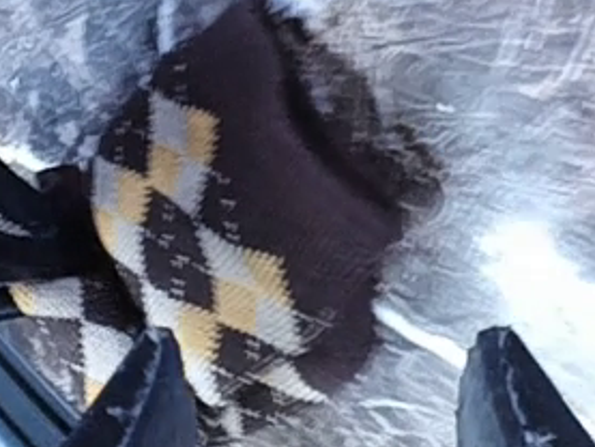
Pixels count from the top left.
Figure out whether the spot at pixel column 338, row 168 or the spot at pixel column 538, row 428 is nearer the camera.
the spot at pixel column 538, row 428
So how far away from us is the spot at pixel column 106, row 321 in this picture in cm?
19.1 centimetres
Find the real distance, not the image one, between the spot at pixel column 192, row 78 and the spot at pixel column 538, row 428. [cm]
13.4 centimetres
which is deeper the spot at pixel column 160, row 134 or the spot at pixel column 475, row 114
the spot at pixel column 160, row 134
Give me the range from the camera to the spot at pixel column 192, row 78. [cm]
17.5 centimetres
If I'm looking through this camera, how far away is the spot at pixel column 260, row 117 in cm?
16.7 centimetres
